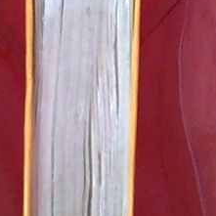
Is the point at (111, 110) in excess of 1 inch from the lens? yes
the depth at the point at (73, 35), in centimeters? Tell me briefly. The depth of the point at (73, 35) is 5 centimeters.
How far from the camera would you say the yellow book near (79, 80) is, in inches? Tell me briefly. The yellow book near (79, 80) appears at a camera distance of 2 inches.
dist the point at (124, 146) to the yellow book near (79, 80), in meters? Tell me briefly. The estimated distance from the yellow book near (79, 80) to the point at (124, 146) is 0.01 meters.
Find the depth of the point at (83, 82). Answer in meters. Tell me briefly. The z-distance from the camera to the point at (83, 82) is 0.06 meters.
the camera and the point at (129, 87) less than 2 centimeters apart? no
